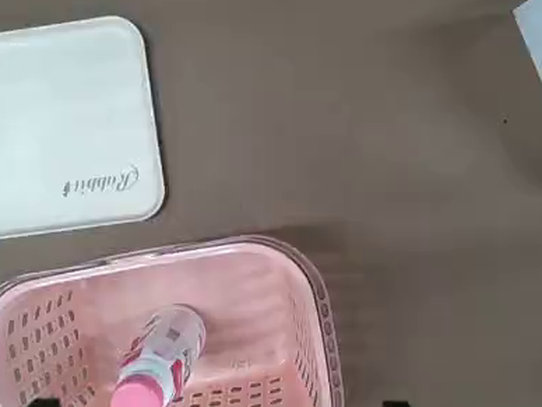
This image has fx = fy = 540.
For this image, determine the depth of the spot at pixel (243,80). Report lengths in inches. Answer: 23.5 inches
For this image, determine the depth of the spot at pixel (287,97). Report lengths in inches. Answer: 23.6 inches
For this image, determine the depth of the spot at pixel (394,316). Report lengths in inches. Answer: 24.0 inches
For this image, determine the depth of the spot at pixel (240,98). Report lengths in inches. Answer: 23.6 inches
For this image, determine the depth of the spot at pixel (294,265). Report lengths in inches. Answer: 16.9 inches
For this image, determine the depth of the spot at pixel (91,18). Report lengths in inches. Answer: 23.2 inches
